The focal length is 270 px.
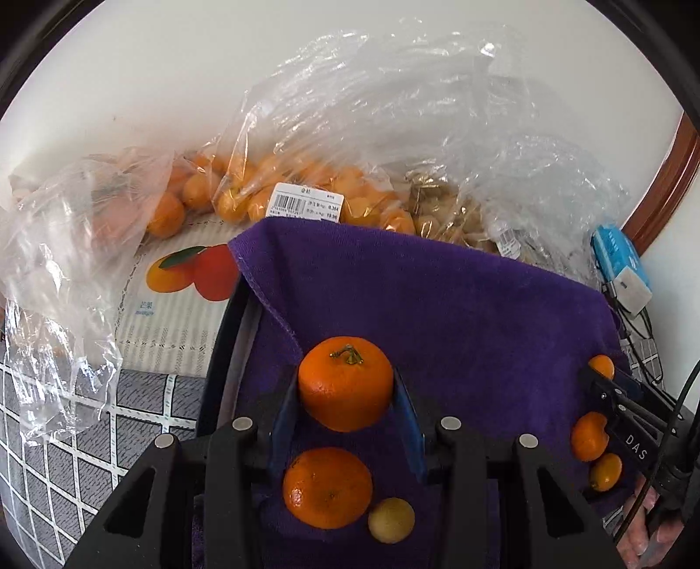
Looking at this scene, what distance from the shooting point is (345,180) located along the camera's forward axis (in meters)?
0.19

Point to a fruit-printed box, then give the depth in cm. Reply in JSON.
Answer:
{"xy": [175, 298], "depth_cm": 16.5}

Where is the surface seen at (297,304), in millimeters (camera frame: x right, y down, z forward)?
(-30, 0, 161)

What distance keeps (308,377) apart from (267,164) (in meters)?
0.17

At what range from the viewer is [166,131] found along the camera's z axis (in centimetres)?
19.6

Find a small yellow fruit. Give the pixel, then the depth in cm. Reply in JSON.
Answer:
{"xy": [390, 520], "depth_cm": 9.3}

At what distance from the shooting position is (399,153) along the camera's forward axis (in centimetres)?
20.7

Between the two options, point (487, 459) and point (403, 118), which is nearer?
point (487, 459)

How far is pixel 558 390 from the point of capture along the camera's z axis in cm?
15.7

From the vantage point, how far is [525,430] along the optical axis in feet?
0.46

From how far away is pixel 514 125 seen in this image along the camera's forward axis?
0.595 feet

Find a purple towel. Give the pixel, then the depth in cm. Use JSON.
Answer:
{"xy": [438, 298], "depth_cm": 18.3}

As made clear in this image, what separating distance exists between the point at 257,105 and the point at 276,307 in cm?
16.5

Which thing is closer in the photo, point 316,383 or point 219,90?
point 316,383

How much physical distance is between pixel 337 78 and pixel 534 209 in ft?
0.73

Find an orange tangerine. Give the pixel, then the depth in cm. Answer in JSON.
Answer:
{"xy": [346, 388], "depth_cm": 9.6}

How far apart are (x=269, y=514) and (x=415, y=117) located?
29.7 centimetres

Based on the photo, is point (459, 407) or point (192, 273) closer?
point (459, 407)

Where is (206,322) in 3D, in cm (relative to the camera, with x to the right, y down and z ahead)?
(-9.2, 1.2, 15.9)

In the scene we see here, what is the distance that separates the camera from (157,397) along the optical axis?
120mm

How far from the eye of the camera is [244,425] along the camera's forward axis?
72mm
